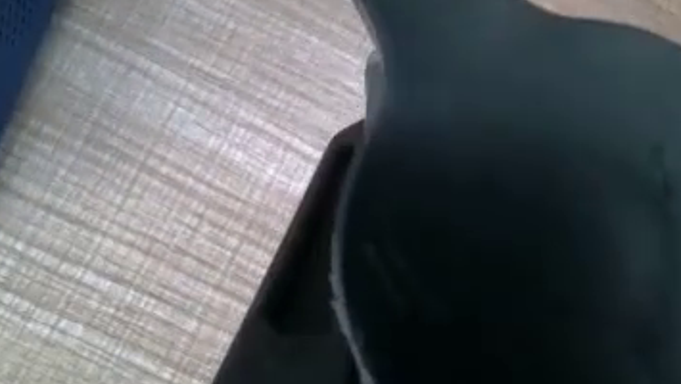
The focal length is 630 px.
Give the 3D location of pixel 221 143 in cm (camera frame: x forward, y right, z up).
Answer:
(16.9, -3.1, 1.3)

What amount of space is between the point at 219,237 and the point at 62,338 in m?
0.044

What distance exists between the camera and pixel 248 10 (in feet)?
0.569

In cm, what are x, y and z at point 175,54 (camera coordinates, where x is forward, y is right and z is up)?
(17.0, -4.4, 3.7)

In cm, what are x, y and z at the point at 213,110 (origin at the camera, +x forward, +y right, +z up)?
(17.0, -3.3, 2.2)

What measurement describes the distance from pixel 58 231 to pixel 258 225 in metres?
0.048

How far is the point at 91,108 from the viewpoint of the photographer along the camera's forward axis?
167 millimetres

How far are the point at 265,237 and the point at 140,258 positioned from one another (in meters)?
0.031

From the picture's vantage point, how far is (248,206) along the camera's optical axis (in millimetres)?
168

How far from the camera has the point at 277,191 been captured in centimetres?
16.9

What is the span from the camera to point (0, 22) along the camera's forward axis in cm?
14.2

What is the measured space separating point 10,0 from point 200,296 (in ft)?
0.264

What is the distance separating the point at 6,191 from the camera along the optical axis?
16.3cm

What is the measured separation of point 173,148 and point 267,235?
3.3cm

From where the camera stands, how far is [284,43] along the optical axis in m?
0.173

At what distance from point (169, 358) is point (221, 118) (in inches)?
2.47

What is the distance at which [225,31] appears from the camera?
0.172m

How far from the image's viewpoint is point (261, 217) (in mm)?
168
